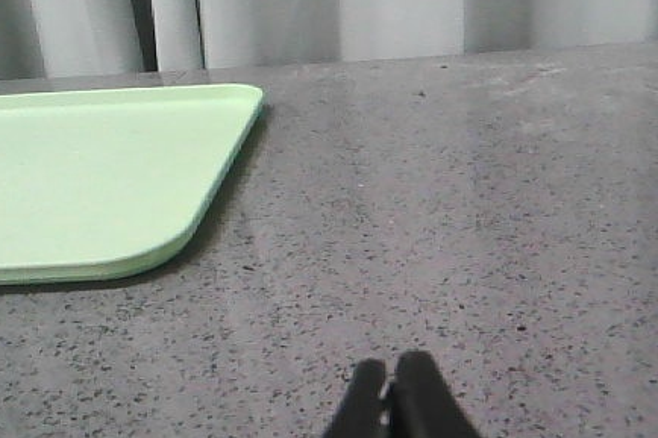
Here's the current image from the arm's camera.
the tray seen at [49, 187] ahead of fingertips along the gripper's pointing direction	0.298m
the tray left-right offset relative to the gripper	left 0.195m
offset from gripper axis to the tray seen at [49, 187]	left 0.195m; down 0.065m
